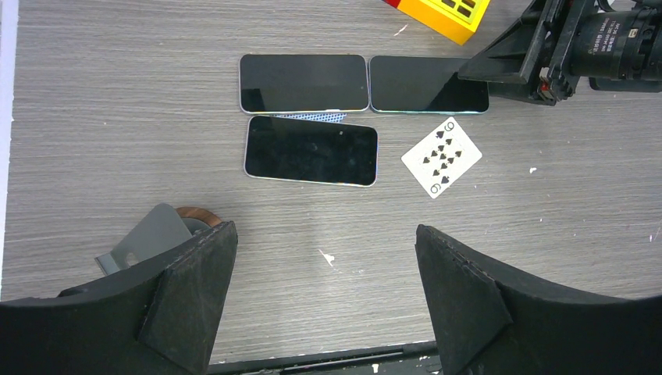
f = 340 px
Can you see if the card is left of the fingertips? True or false?
Answer: false
Check: the phone at pixel [300, 150] lies to the left of the end effector? True or false?
Answer: true
Hey, is the yellow block within 22 cm of your fingertips right now? True or false?
Answer: false
Still short of the card after the jaws advance 30 cm straight ahead? True or false?
Answer: false
